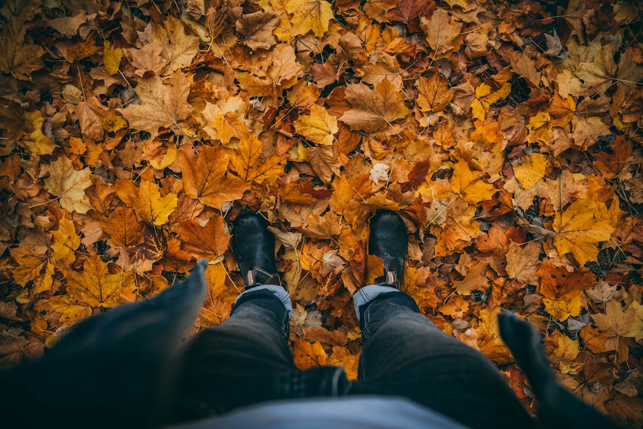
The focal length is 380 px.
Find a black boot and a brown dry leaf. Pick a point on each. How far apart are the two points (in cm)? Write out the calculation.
Black boot: at (389, 245), depth: about 98.0 cm
Brown dry leaf: at (160, 105), depth: about 94.7 cm
Difference across the image: about 68.2 cm
Depth difference = 98.0 - 94.7 = 3.3 cm
Distance = sqrt(difference across the image^2 + depth difference^2) = sqrt(68.2^2 + 3.3^2) = 68.3 cm
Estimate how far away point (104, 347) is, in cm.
43.8
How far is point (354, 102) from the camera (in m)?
0.967
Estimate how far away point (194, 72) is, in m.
0.995
